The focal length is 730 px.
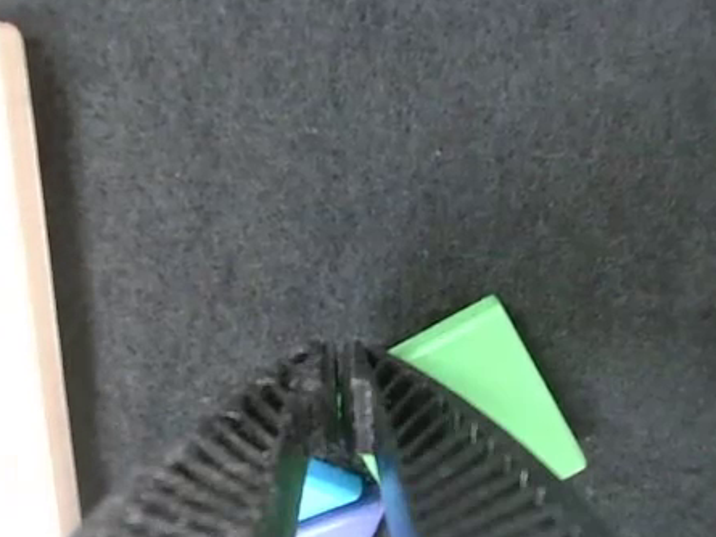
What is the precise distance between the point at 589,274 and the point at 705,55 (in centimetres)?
4.1

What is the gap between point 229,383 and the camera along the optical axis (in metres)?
0.140

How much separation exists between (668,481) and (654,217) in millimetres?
51

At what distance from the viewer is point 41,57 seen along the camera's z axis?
128mm

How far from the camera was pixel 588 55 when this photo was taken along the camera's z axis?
0.121 m

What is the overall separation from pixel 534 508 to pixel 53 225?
97 mm

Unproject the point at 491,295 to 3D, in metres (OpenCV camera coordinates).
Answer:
(0.024, 0.005, 0.131)

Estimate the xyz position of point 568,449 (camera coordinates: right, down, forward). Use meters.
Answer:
(0.035, 0.031, 0.122)

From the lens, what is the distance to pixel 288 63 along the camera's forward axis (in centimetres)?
12.5

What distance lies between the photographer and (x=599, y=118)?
123 mm

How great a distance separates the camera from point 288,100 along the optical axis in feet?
0.414

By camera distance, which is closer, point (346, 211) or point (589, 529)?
point (589, 529)

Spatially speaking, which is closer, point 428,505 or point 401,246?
point 428,505

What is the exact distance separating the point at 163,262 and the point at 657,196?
8.9 cm

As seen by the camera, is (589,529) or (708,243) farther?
(708,243)

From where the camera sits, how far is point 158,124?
0.424 ft

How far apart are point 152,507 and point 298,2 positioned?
8.1 centimetres

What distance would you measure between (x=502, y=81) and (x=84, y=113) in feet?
0.237

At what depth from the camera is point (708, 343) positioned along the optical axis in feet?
0.427

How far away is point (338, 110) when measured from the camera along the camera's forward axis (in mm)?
126

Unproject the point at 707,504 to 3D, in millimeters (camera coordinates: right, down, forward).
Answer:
(67, 45, 138)
